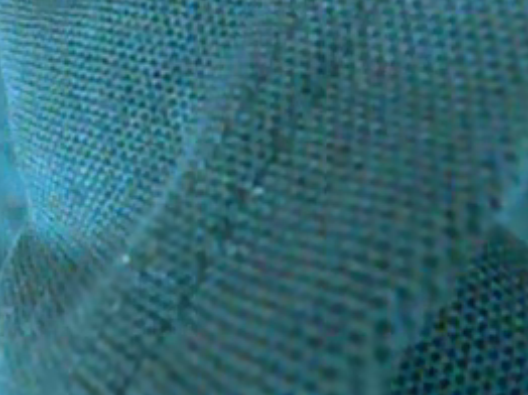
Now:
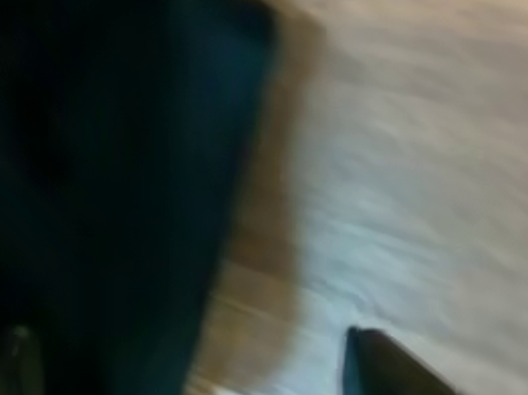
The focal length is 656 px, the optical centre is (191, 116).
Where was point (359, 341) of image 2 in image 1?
on the gripper
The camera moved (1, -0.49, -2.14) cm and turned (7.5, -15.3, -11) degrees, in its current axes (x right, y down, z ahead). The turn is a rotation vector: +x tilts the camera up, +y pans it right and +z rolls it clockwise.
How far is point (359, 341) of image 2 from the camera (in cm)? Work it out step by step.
In image 1: it moves with the camera, so can't triangulate
Estimated depth ≈ 8.7 cm
